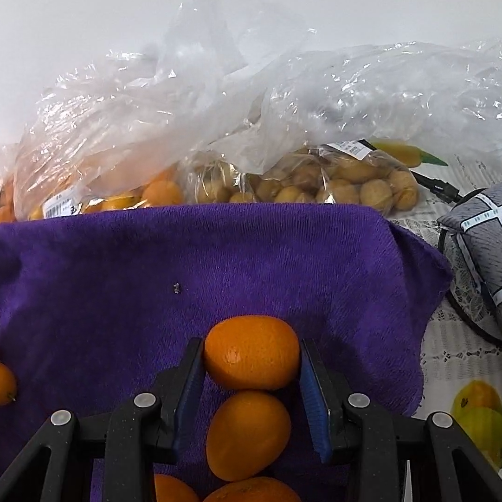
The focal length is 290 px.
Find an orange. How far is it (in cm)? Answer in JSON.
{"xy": [252, 352], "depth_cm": 10.0}
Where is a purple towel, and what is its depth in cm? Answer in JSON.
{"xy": [200, 264], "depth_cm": 16.5}
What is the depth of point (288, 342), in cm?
10.5
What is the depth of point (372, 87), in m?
0.097
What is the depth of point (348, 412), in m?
0.071
